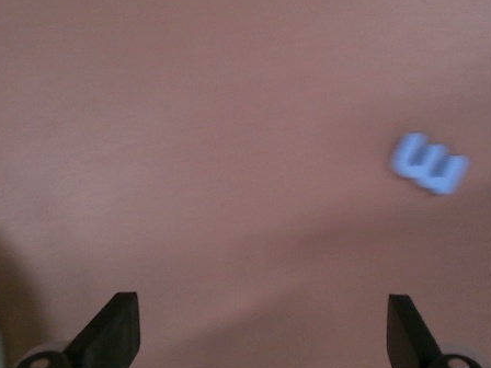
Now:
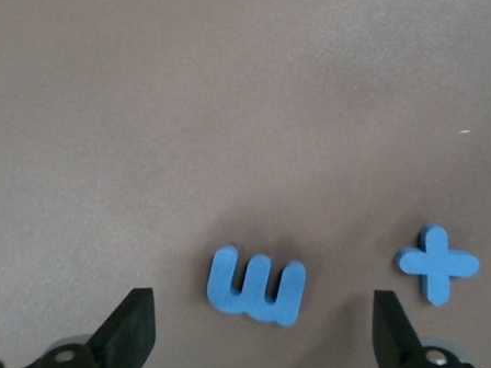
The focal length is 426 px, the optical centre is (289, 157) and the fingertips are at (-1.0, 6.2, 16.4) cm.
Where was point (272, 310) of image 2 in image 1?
[436, 181]
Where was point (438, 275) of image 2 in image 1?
out of view
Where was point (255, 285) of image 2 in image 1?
[428, 161]
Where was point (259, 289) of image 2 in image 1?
[430, 165]
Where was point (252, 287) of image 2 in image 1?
[425, 163]
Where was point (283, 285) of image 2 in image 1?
[448, 166]
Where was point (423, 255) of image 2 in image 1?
out of view
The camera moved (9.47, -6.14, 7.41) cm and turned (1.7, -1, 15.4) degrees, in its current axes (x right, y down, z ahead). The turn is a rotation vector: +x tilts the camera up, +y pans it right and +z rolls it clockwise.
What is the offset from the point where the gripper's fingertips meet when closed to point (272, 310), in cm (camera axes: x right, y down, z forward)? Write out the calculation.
Match in image 1: (436, 181)
Lens distortion: small
Without the rotation = (436, 181) rotated by (-1.7, 1, -15.4) degrees = (447, 153)
Parallax in x = 447 - 272 = 175 px
Pixels from centre = 447 - 289 = 158 px
Depth = (focal length × move right - pixels from centre × move ahead) / parallax = (426 × 9.47 - 158 × 7.41) / 175 = (4034.22 - 1170.78) / 175 = 2863.44 / 175 = 16.4 cm
Right of the camera = (x - centre x) × depth / focal length = (272 - 289) × 16.4 / 426 = -0.7 cm
Down from the camera = (y - centre y) × depth / focal length = (310 - 157) × 16.4 / 426 = 5.9 cm
From the fingertips = (right, down, depth) - fingertips = (-0.7, 5.9, 16.4) - (-1.0, 6.2, 16.4) = (0.3, -0.3, 0.0) cm
Would closing now pinch that exact spot? yes
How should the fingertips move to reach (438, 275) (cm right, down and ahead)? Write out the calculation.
Match in image 1: out of view, so can't triangulate
Depth by eye ≈ 16.0 cm
Right of the camera = (x - centre x) × depth / focal length = (438 - 289) × 16.0 / 426 = 5.6 cm
Down from the camera = (y - centre y) × depth / focal length = (275 - 157) × 16.0 / 426 = 4.4 cm
From the fingertips = (right, down, depth) - fingertips = (5.6, 4.4, 16.0) - (-1.0, 6.2, 16.4) = (6.6, -1.8, -0.4) cm
Would closing now pinch that exact spot? no
